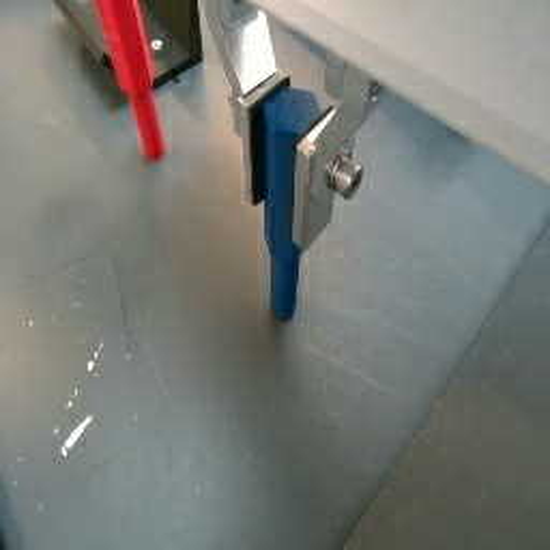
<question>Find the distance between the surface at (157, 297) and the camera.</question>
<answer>~20.4 cm.</answer>
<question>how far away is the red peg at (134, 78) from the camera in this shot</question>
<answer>~20.2 cm.</answer>
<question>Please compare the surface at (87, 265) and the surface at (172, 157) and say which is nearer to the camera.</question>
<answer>The surface at (87, 265).</answer>
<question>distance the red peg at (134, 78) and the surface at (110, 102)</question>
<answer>~9.0 cm.</answer>
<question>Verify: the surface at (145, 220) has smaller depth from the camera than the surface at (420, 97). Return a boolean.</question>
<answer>False</answer>
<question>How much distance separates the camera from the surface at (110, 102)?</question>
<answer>~27.5 cm.</answer>
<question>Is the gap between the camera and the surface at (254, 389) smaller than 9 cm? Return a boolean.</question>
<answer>False</answer>
